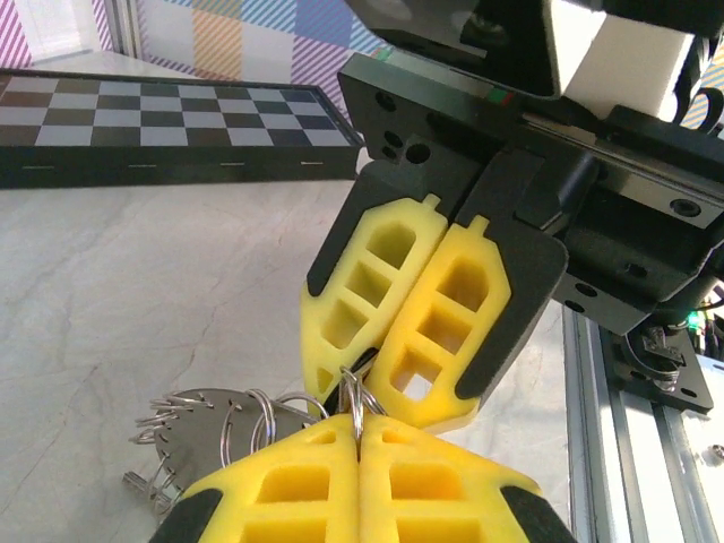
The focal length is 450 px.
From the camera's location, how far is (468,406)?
95 mm

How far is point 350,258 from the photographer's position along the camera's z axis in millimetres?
110

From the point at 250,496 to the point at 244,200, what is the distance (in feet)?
1.262

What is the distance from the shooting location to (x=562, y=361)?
328 mm

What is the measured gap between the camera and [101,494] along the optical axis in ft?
0.680

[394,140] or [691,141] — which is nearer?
[691,141]

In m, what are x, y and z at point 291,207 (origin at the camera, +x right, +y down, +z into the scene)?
(-0.062, -0.063, 0.428)

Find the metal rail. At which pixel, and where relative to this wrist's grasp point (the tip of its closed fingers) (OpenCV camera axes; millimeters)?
(648, 436), offset (190, 71, 194)

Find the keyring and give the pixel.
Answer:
[358, 398]

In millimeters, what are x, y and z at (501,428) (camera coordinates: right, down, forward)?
(90, 96, 273)

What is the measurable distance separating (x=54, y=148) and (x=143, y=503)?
1.000 feet

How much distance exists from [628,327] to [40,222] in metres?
0.402

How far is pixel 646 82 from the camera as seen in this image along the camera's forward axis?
0.096 metres

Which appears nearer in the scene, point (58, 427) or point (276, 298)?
point (58, 427)

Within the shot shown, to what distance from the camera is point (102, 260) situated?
329mm

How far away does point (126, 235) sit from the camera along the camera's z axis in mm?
355

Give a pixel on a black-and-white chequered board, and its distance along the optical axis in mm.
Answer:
(170, 123), 431 mm

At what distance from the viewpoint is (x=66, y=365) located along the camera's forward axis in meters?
0.256

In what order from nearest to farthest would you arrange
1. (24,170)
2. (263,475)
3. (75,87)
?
1. (263,475)
2. (24,170)
3. (75,87)

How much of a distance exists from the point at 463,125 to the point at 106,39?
0.821 m
